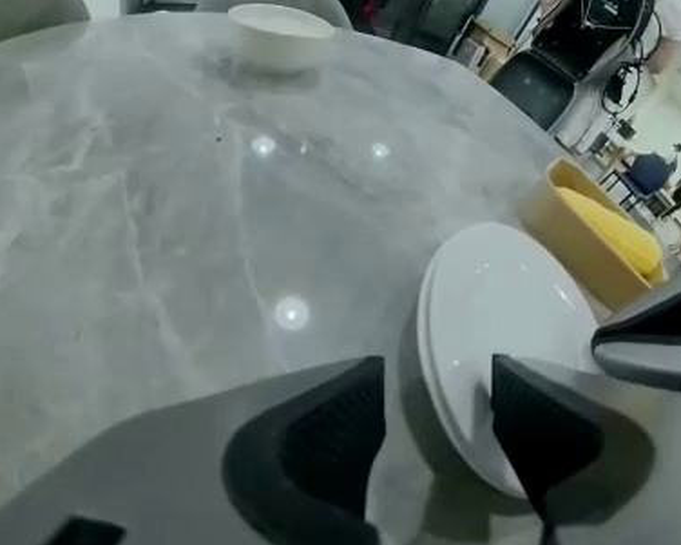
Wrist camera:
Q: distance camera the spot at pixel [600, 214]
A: around 16.1 centimetres
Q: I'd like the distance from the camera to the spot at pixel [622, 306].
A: around 15.6 centimetres
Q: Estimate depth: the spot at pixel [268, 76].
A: around 22.8 centimetres
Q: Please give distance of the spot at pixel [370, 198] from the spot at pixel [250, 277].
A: around 9.0 centimetres
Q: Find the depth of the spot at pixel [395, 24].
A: around 243.1 centimetres
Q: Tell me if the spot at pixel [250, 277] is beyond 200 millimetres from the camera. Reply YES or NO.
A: NO
